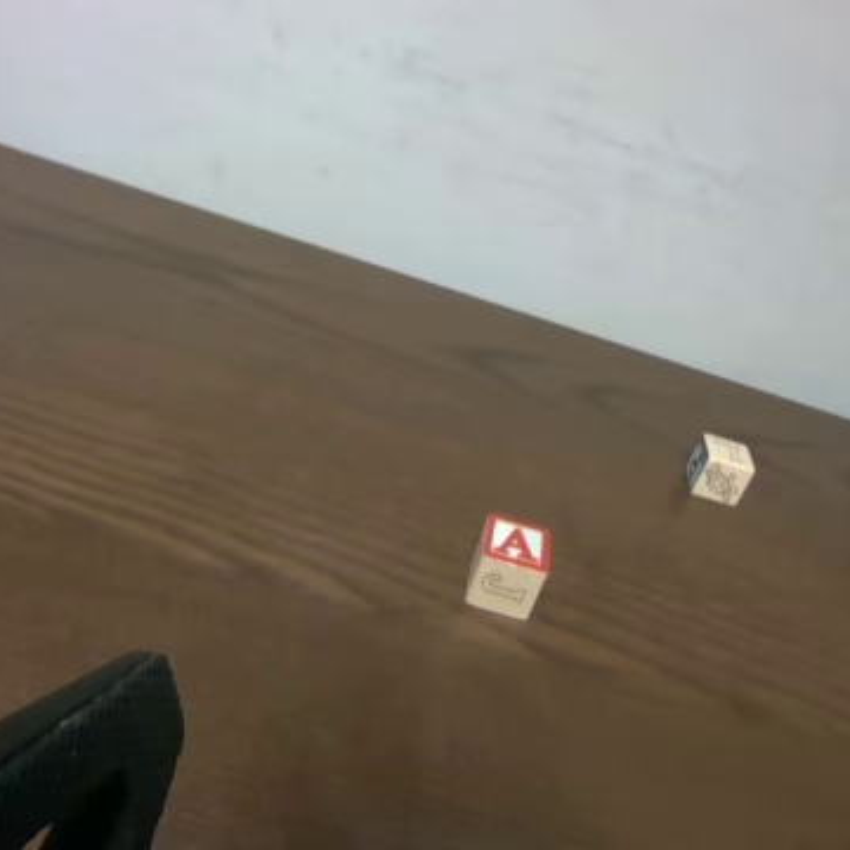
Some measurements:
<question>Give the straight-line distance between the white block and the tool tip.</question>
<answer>About 0.381 m</answer>
